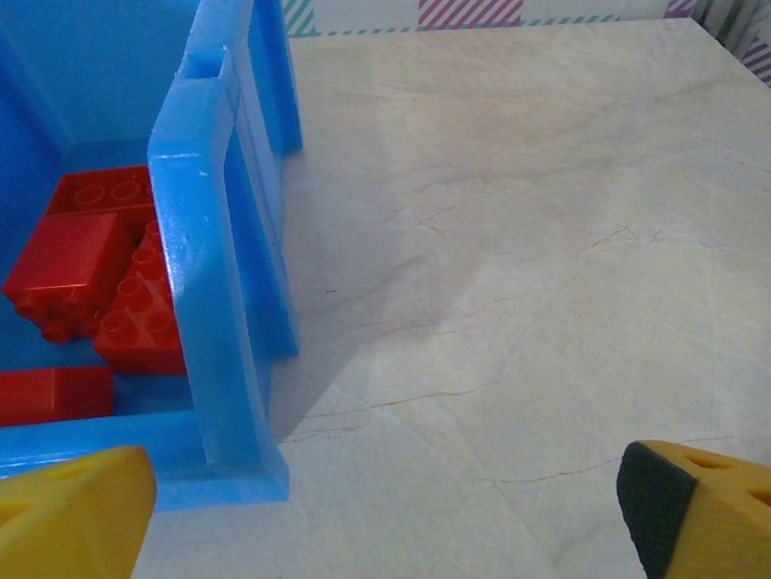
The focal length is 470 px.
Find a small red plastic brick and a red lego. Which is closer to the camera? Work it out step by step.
Small red plastic brick: at (49, 395), depth ~ 14.8 cm
Red lego: at (70, 265), depth ~ 17.2 cm
Compare the depths: 14.8 < 17.2
Closer: small red plastic brick
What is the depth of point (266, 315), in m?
0.165
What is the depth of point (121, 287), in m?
0.176
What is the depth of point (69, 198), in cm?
20.7
